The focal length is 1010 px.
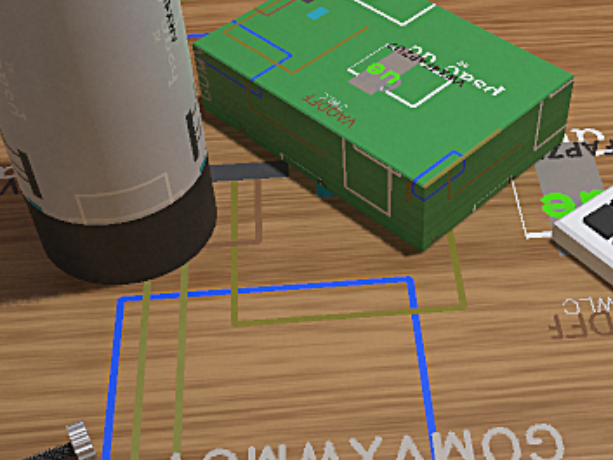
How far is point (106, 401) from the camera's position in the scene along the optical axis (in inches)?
17.26

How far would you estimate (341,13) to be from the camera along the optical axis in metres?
0.56

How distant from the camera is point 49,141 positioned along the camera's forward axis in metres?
0.43

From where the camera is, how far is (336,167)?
1.664 feet

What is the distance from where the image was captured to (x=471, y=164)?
48.0 centimetres

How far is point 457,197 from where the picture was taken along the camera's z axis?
1.597 ft
